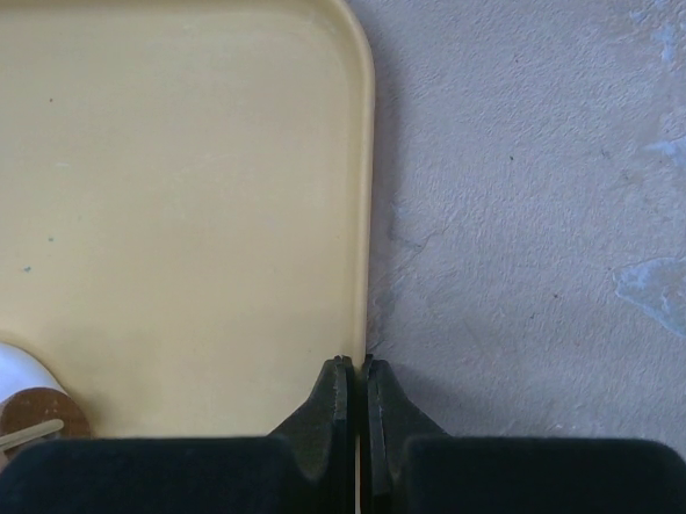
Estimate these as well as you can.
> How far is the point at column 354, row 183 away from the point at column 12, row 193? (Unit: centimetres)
11.8 cm.
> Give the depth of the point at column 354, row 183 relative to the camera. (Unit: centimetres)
14.9 cm.
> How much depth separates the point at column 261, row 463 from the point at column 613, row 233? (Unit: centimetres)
10.2 cm.
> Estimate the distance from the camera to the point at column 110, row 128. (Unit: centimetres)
16.4 cm.
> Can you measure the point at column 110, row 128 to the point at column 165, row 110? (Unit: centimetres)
2.0 cm.
